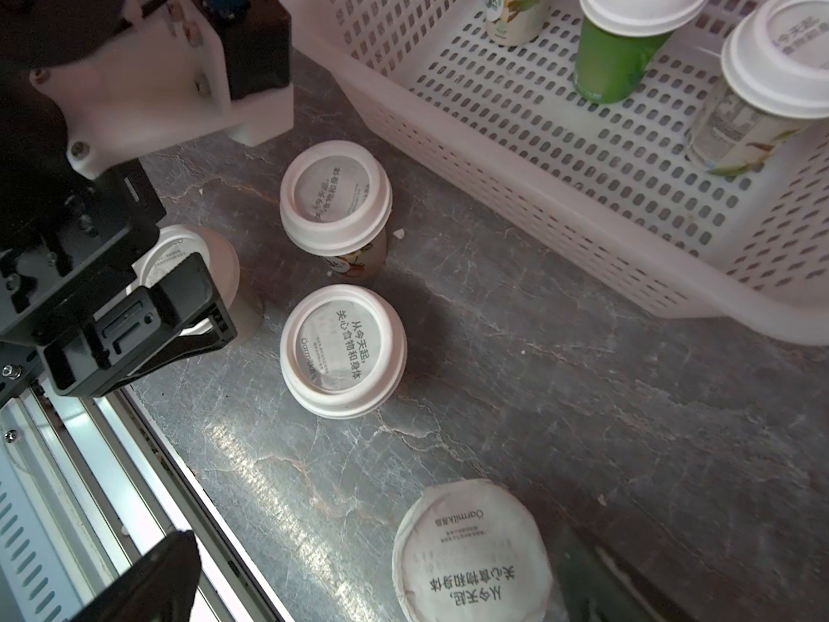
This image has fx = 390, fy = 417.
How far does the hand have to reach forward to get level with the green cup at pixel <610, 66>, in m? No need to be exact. 0.26 meters
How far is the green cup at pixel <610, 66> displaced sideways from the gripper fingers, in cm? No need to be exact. right by 16 centimeters
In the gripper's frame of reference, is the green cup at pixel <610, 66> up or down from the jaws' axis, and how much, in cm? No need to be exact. up by 12 centimeters
